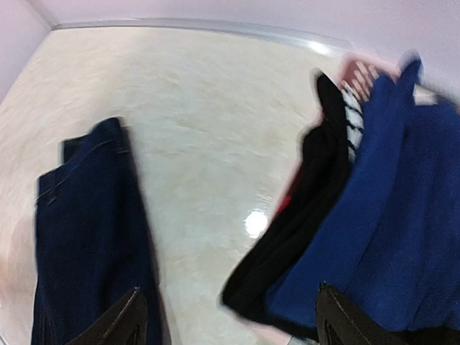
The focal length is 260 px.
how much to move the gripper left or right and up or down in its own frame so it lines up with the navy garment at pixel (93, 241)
16.8 centimetres to the left, 11.9 centimetres down
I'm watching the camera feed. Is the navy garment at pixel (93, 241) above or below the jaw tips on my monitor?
above
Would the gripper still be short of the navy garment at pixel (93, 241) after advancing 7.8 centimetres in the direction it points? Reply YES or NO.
YES
